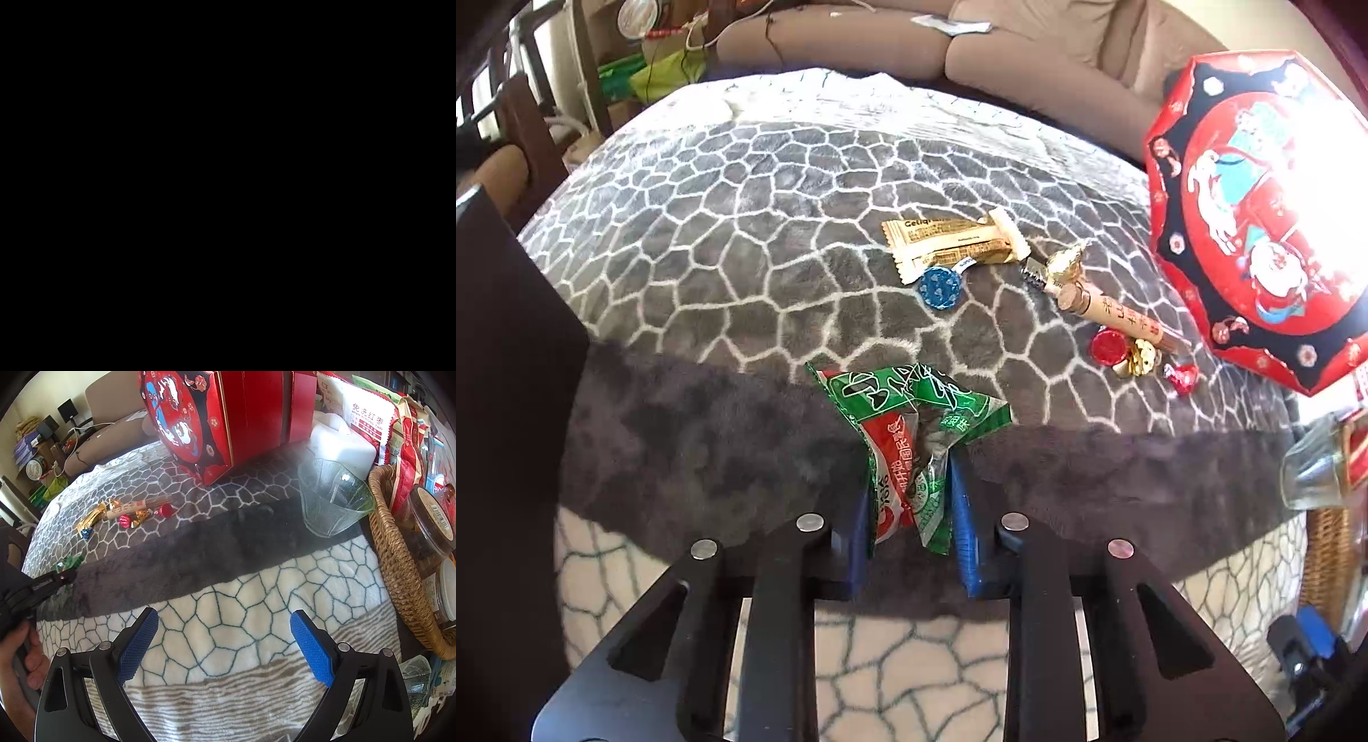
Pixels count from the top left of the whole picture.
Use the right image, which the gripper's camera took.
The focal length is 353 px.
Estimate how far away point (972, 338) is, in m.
0.178
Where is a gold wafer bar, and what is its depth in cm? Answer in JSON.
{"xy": [951, 243], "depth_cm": 18.5}
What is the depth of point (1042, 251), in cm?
21.8
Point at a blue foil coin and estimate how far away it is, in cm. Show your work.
Position in the image: (939, 289)
Edges: (939, 266), (939, 310)
Size in the image = 310 - 266 = 44 px
Real size ≈ 2.2 cm
Depth = focal length * real size / size in the image = 353 * 2.2 / 44 = 17.7 cm
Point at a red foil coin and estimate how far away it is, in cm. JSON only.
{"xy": [1108, 348], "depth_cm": 18.0}
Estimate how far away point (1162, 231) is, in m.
0.233
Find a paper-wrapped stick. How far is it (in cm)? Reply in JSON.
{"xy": [1116, 312], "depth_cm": 17.2}
